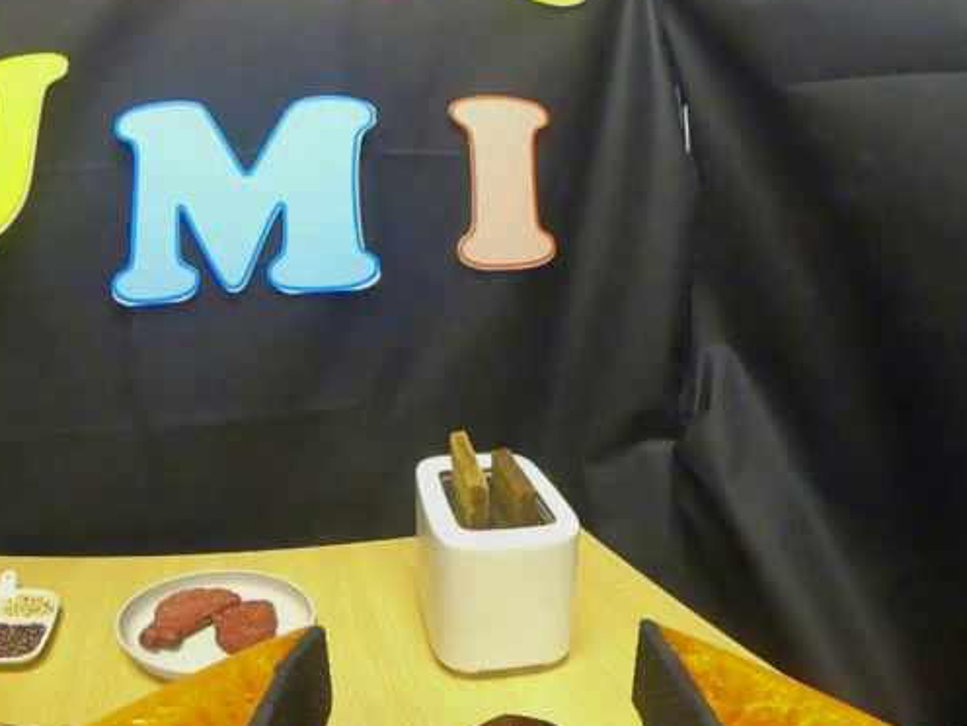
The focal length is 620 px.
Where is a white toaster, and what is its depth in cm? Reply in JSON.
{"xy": [498, 578], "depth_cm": 45.4}
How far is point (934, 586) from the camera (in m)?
0.611
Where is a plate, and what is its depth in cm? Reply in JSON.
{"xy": [153, 650], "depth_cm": 47.8}
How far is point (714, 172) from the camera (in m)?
0.935
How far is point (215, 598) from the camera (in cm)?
57.3
